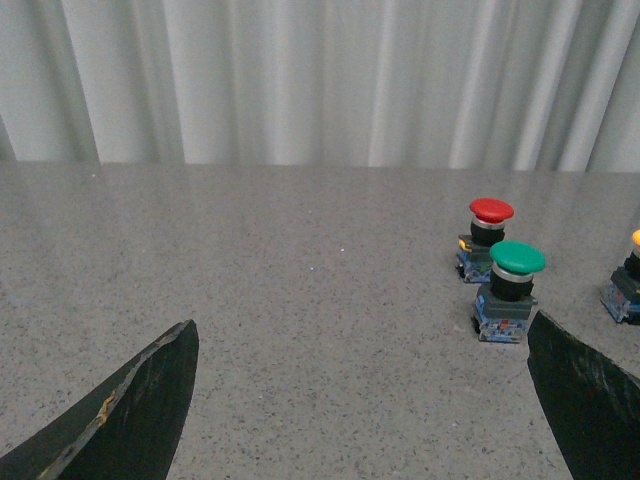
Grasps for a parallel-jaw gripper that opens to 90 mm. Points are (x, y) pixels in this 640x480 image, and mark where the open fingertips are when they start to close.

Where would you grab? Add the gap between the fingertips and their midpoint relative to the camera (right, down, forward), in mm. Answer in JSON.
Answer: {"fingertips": [[468, 276], [552, 299]], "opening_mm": 60, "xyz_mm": [143, 31, 301]}

